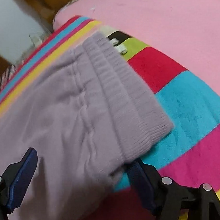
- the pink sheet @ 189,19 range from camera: 0.276 metres.
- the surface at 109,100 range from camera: 0.134 metres.
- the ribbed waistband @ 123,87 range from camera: 0.135 metres.
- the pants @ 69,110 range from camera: 0.156 metres.
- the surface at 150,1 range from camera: 0.406 metres.
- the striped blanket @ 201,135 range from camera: 0.106 metres.
